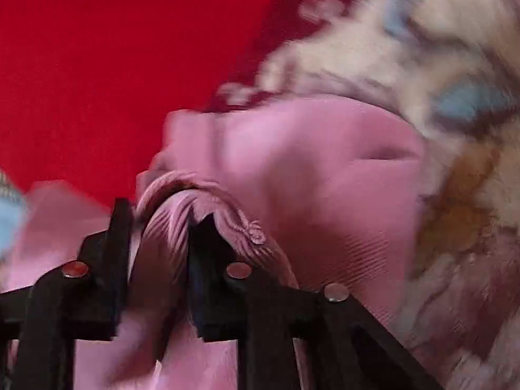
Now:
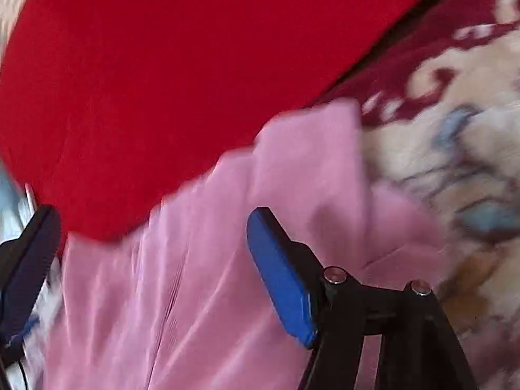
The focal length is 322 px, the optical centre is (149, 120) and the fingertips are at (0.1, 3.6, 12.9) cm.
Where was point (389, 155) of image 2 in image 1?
[340, 60]
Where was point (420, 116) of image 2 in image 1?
[363, 8]
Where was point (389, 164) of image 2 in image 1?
[342, 70]
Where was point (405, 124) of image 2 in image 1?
[349, 22]
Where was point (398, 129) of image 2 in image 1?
[343, 31]
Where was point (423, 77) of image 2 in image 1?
out of view
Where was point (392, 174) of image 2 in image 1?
[347, 80]
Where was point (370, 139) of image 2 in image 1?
[316, 49]
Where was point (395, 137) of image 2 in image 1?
[341, 40]
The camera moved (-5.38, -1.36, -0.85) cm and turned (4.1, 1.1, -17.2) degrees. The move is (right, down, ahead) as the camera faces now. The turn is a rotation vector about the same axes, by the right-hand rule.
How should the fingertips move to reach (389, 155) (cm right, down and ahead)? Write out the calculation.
In image 1: (340, 60)
Lens distortion: too large to triangulate
Depth ≈ 18.1 cm
Right of the camera ≈ 17.0 cm
Down from the camera ≈ 2.4 cm
From the fingertips = (right, down, depth) - fingertips = (17.0, 2.4, 18.1) - (0.1, 3.6, 12.9) = (16.9, -1.2, 5.2) cm
Between the fingers? no
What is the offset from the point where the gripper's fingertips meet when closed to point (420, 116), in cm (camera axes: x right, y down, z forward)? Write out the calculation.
In image 1: (363, 8)
Lens distortion: too large to triangulate
Depth ≈ 16.8 cm
Right of the camera ≈ 19.2 cm
Down from the camera ≈ -0.3 cm
From the fingertips = (right, down, depth) - fingertips = (19.2, -0.3, 16.8) - (0.1, 3.6, 12.9) = (19.1, -3.9, 3.9) cm
Between the fingers? no
